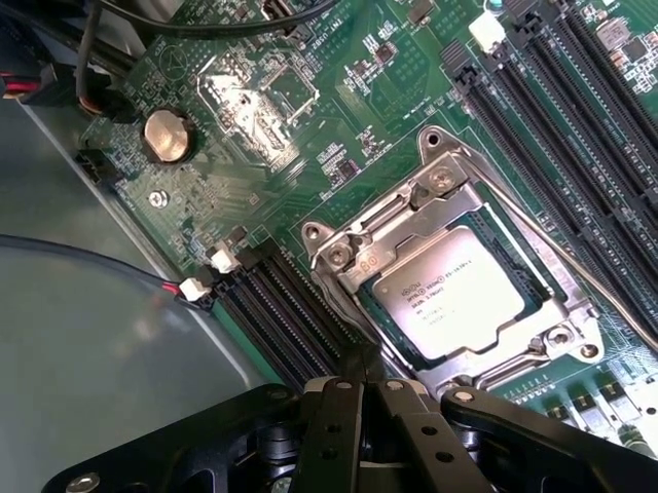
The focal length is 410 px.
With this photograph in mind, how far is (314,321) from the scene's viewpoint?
0.560 feet

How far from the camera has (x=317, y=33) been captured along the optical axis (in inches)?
5.55

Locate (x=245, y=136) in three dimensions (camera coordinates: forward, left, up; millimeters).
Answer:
(158, 33, 45)

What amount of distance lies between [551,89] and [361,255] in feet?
0.268

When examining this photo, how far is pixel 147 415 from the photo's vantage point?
13.6cm

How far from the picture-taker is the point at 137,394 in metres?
0.138

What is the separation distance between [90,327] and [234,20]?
12.1cm

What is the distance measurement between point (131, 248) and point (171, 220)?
2.1cm

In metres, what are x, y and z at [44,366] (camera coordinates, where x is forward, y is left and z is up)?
(0.120, 0.085, -0.034)

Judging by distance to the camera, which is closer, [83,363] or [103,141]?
[83,363]

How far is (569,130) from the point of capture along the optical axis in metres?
0.127

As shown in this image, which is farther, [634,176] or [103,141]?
[103,141]

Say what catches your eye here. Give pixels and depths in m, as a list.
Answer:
- motherboard [258,114]: 0.154 m
- cpu [460,291]: 0.145 m

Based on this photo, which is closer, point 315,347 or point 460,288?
point 460,288

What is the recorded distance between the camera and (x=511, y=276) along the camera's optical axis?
5.55 inches

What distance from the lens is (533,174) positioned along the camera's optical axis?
0.133m

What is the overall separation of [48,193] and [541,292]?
0.619ft

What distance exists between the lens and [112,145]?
0.175 metres
